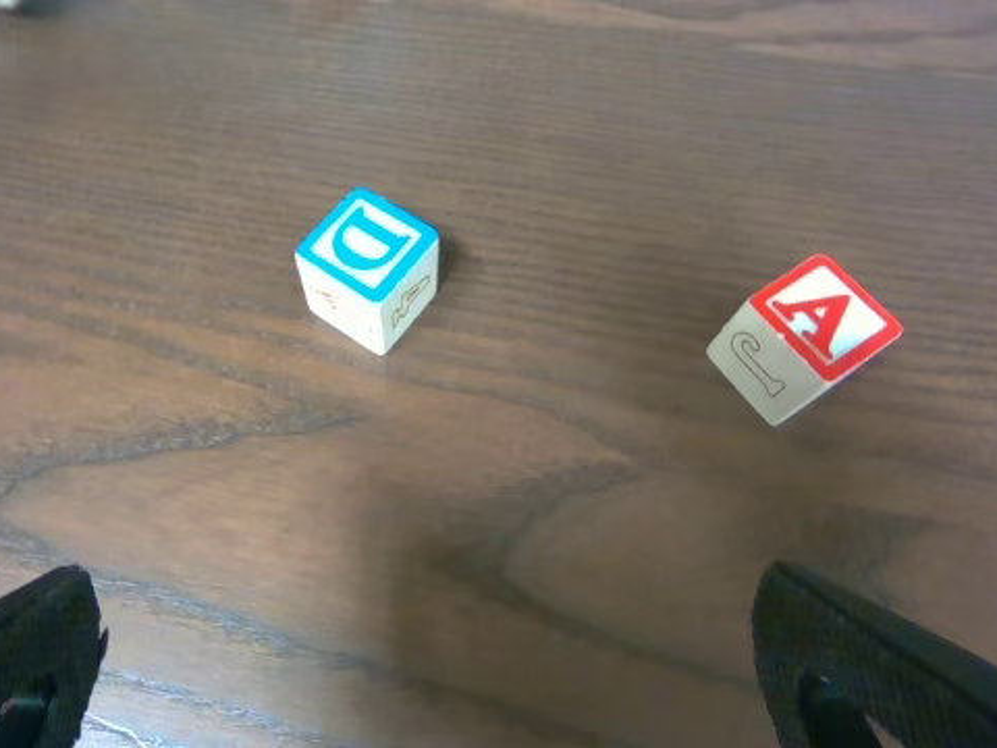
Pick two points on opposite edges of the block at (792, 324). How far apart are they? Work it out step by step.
True size: about 3.0 cm
Edges: (764, 287), (837, 383)
Size in pixels = sqrt((837 - 764)^2 + (383 - 287)^2) = 121 px
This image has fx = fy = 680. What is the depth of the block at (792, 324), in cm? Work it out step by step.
Depth = focal length * true size / size in pixels = 680 * 3.0 / 121 = 16.9 cm
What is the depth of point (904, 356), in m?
0.198
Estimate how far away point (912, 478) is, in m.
0.182
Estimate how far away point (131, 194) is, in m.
0.227
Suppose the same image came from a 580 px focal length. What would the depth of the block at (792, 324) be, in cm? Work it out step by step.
Depth = focal length * true size / size in pixels = 580 * 3.0 / 121 = 14.4 cm
